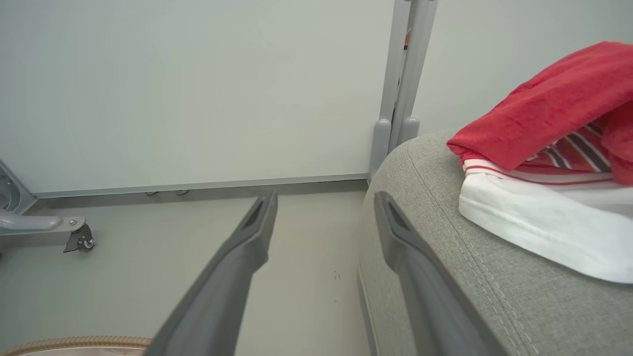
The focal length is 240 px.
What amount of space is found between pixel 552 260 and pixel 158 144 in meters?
0.684

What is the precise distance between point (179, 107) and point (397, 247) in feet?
1.874

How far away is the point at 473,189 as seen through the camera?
0.618ft

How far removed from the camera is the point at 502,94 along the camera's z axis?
55.1 cm

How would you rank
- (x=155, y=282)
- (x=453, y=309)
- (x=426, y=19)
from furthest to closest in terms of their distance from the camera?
(x=155, y=282)
(x=426, y=19)
(x=453, y=309)

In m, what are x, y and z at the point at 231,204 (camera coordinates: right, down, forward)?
(-0.238, 0.078, 0.690)

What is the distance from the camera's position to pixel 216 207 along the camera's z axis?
2.238 ft

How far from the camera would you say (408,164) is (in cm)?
28.6

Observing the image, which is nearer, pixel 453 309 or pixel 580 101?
pixel 453 309

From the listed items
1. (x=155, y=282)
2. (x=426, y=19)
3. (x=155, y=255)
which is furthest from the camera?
(x=155, y=255)

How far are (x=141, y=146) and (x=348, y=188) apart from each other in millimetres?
544

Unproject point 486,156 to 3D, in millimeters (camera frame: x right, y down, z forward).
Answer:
(145, -17, 201)

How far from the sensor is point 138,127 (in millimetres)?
542

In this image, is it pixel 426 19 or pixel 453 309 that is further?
pixel 426 19

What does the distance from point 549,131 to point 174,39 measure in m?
0.555

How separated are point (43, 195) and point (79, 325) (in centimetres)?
42.4

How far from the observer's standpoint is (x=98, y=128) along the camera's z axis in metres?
0.535

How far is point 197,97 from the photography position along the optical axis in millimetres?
512

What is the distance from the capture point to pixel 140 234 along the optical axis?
2.019 feet

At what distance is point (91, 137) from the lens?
0.547 meters

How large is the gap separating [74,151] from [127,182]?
132 millimetres

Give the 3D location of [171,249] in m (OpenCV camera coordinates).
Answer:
(-0.343, 0.175, 0.577)
